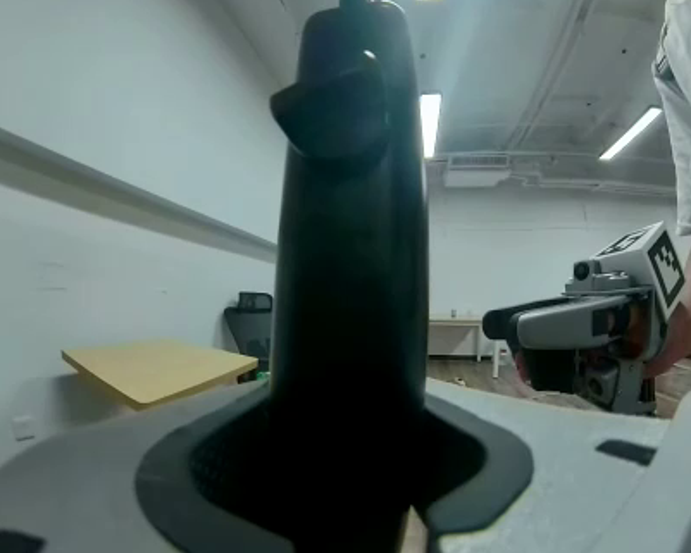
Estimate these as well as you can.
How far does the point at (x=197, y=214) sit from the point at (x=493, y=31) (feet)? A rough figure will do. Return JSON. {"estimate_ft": 10}
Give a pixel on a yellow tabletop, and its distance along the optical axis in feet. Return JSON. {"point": [157, 369], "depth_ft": 3}
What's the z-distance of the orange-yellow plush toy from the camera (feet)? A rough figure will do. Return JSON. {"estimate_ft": null}
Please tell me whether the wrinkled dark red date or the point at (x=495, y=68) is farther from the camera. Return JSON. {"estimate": null}
